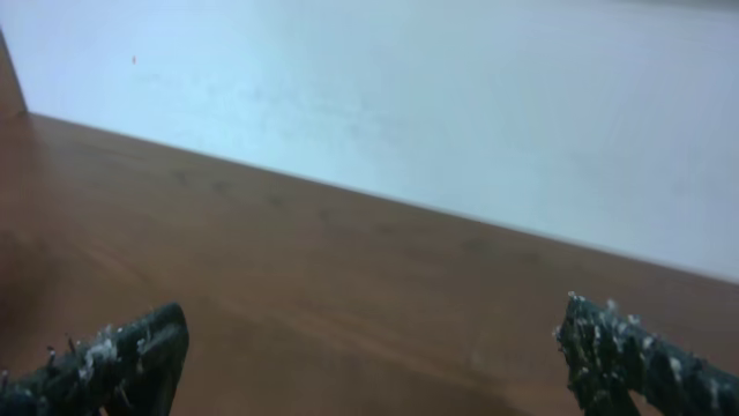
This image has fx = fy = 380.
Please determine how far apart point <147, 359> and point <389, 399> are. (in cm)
Approximately 30.7 cm
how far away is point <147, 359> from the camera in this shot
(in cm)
Approximately 7.8 cm
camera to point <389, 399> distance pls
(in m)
Approximately 0.340 m
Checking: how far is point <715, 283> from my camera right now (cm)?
Approximately 54.5 cm
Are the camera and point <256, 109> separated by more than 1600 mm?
No
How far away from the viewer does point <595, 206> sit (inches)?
Approximately 22.7 in
